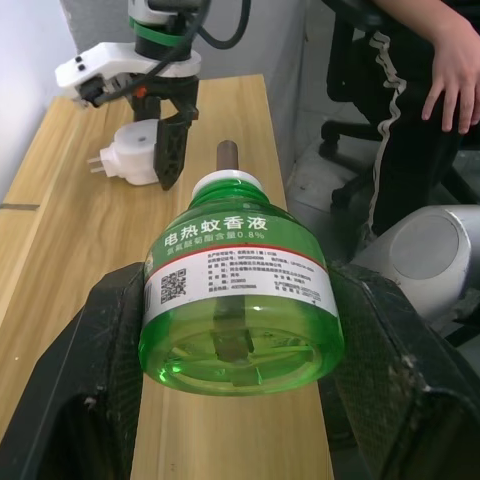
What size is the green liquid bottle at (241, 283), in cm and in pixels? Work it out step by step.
True span ~ 5.3 cm
Edges: (241, 172), (241, 395)
Span in the image = 395 - 172 = 223 px
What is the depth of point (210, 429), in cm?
23.8
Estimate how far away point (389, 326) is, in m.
0.06
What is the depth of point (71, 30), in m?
0.67
